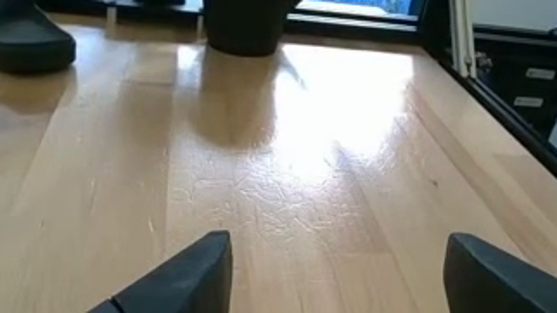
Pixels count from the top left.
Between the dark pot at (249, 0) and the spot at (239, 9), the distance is 15 millimetres.
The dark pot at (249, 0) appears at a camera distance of 602 millimetres.
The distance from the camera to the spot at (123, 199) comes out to 368 millimetres.
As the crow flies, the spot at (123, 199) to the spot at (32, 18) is 306 millimetres.
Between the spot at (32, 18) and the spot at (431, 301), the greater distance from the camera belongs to the spot at (32, 18).
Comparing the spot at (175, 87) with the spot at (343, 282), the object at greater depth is the spot at (175, 87).
